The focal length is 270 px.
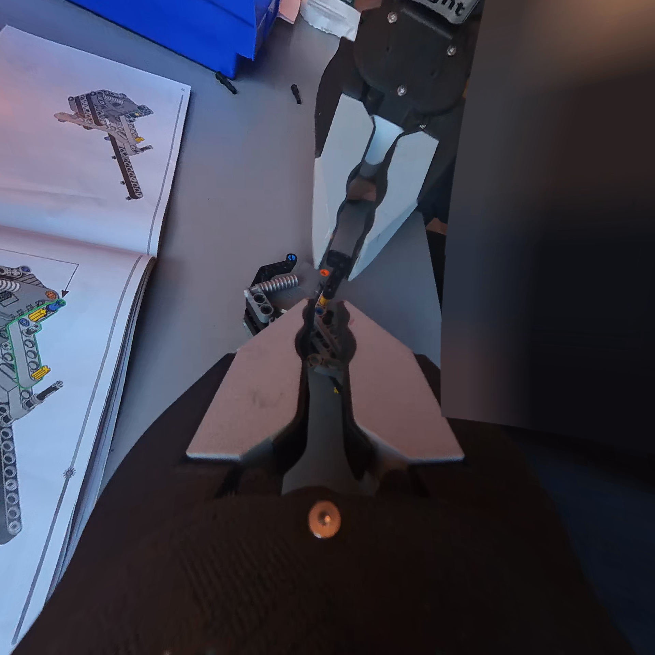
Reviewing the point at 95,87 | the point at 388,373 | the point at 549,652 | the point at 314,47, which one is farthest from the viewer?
the point at 314,47

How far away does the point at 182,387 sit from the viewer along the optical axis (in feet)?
0.50

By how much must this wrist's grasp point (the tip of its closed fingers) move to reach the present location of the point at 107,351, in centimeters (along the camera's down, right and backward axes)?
(2.7, -10.6, 1.9)

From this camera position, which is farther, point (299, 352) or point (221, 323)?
point (221, 323)

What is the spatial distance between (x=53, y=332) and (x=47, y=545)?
88 millimetres

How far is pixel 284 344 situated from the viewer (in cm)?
10.0

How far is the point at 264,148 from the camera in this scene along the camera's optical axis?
262 millimetres

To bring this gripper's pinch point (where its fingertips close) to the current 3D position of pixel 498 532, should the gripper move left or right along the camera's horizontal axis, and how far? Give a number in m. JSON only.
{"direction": "right", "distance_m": 0.032}

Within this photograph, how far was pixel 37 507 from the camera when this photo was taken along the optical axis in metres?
0.11

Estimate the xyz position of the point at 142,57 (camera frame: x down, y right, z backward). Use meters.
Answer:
(-0.247, -0.170, -0.251)

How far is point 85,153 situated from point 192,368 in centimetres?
17.1

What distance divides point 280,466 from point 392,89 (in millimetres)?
205

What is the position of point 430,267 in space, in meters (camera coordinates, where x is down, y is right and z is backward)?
(-0.062, 0.105, -0.281)

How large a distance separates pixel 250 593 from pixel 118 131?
289 millimetres

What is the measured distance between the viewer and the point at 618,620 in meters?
0.15

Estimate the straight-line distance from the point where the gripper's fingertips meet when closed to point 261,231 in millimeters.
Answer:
106

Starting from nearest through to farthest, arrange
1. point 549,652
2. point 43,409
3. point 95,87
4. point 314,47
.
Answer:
1. point 549,652
2. point 43,409
3. point 95,87
4. point 314,47

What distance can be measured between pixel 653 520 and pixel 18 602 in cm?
29.2

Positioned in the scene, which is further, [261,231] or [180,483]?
[261,231]

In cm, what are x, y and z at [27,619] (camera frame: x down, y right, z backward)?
(10.7, -11.0, -10.1)

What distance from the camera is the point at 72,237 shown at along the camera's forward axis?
6.31 inches

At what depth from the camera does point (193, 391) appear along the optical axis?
8.1 cm

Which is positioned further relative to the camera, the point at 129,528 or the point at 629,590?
the point at 629,590

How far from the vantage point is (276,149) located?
10.56 inches

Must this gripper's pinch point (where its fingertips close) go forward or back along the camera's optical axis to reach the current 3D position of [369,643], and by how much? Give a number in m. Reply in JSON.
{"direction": "back", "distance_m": 0.115}

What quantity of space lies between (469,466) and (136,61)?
1.266 ft

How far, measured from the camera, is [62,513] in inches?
4.43
